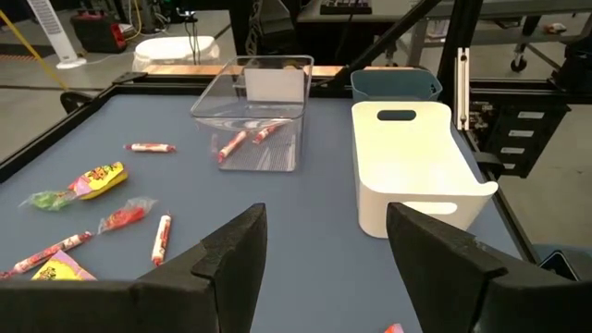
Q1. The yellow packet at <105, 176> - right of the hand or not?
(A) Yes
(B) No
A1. B

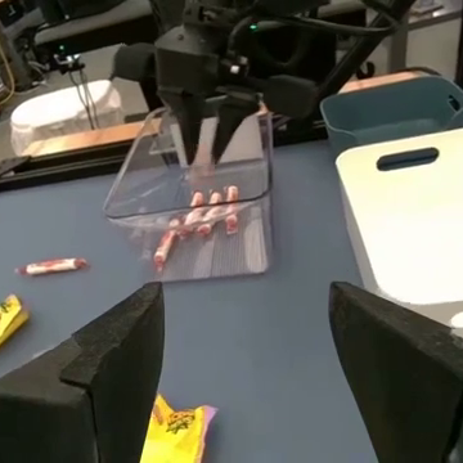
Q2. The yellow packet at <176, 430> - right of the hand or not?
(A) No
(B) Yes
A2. A

